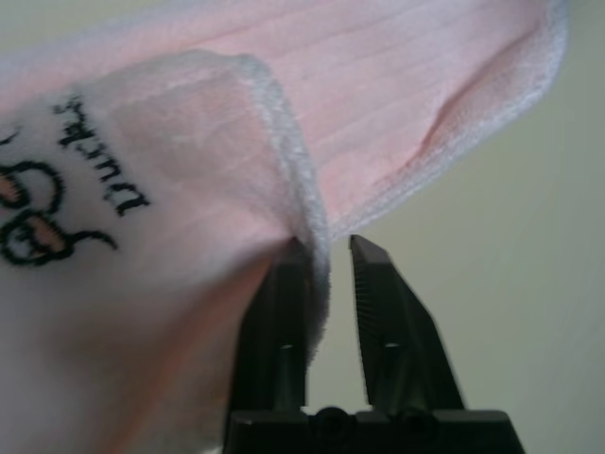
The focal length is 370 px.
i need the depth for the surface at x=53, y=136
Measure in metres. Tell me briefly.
Approximately 0.127 meters.
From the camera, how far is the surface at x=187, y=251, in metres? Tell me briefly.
Roughly 0.141 meters.
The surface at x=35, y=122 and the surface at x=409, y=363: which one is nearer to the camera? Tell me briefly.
The surface at x=409, y=363.
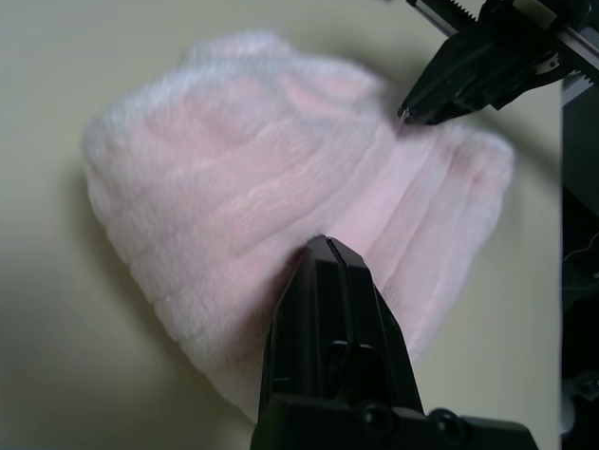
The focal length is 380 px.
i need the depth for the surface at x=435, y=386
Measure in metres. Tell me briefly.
Approximately 0.179 meters.
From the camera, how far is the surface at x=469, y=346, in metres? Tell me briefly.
Roughly 0.198 meters.
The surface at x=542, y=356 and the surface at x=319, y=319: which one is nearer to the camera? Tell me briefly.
The surface at x=319, y=319.
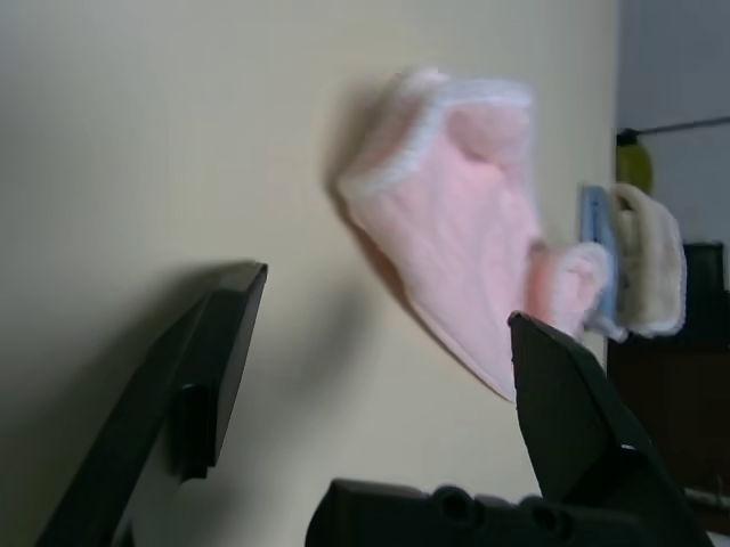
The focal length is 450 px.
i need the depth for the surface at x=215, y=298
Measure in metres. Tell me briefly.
Approximately 0.090 meters.
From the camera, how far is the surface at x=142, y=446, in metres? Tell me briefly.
Roughly 0.060 meters.
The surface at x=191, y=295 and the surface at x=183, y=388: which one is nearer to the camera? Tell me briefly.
The surface at x=183, y=388.
